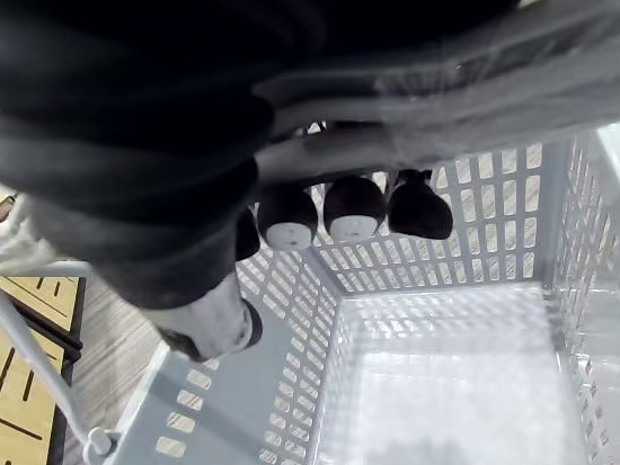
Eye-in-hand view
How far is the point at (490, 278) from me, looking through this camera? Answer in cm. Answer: 32.0 cm
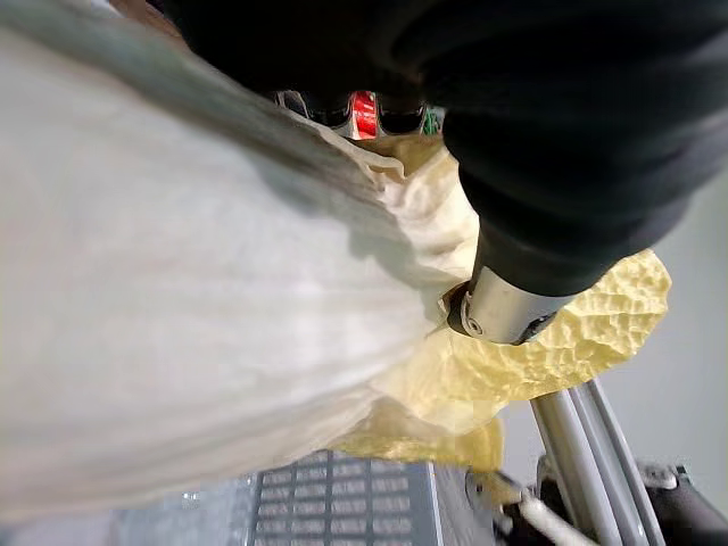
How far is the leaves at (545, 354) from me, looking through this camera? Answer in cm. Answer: 13.2 cm
